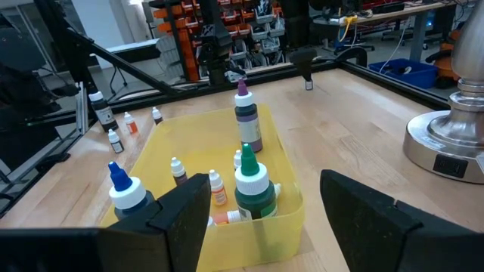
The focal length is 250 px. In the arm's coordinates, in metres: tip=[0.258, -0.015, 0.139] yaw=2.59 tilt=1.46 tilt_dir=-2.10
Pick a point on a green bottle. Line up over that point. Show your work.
Green bottle: at (255, 199)
Spot straight below the gripper: below the picture
Error right in the picture ≈ -0.011 m
Error up in the picture ≈ 0.064 m
Picture right, in the arm's axes = (cos(yaw), sin(yaw)) = (cos(2.59), sin(2.59)) = (-0.852, 0.524)
Picture up, in the arm's axes = (-sin(yaw), cos(yaw)) = (-0.524, -0.852)
Move = error right * picture right + error up * picture up = -0.011 * (-0.852, 0.524) + 0.064 * (-0.524, -0.852) = (-0.024, -0.060) m
Goal = tip + move = (0.258, -0.015) + (-0.024, -0.060) = (0.234, -0.075) m
Distance to move = sqrt((-0.024)^2 + (-0.060)^2) = 0.065 m
Already lined up (within 0.02 m)? 0.065 >= 0.02, so no
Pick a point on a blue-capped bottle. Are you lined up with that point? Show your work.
Blue-capped bottle: at (131, 197)
Spot straight below the gripper: below the picture
Error right in the picture ≈ -0.116 m
Error up in the picture ≈ 0.074 m
Picture right, in the arm's axes = (cos(yaw), sin(yaw)) = (cos(2.59), sin(2.59)) = (-0.852, 0.524)
Picture up, in the arm's axes = (-sin(yaw), cos(yaw)) = (-0.524, -0.852)
Move = error right * picture right + error up * picture up = -0.116 * (-0.852, 0.524) + 0.074 * (-0.524, -0.852) = (0.060, -0.124) m
Goal = tip + move = (0.258, -0.015) + (0.060, -0.124) = (0.318, -0.139) m
Distance to move = sqrt(0.060^2 + (-0.124)^2) = 0.138 m
Lined up (within 0.02 m)? 0.138 >= 0.02, so no
